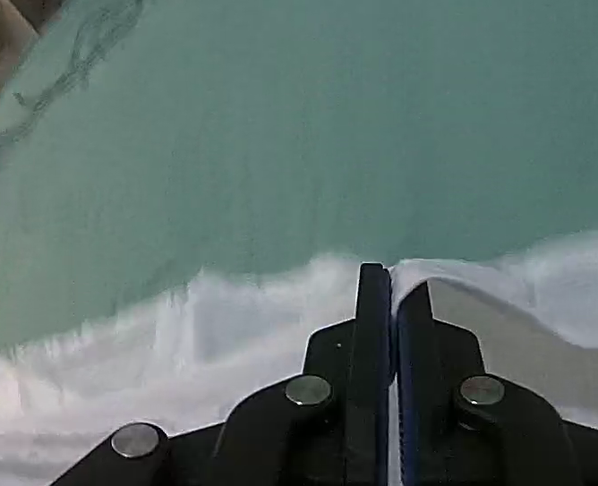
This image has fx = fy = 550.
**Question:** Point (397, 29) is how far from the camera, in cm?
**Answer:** 35.3

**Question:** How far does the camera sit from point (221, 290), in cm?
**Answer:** 29.2

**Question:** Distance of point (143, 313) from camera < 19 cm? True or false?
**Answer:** False.

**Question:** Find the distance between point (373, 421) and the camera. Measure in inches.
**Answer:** 3.2

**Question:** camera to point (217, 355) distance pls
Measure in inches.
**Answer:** 11.2

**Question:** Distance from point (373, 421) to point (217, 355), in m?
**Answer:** 0.214

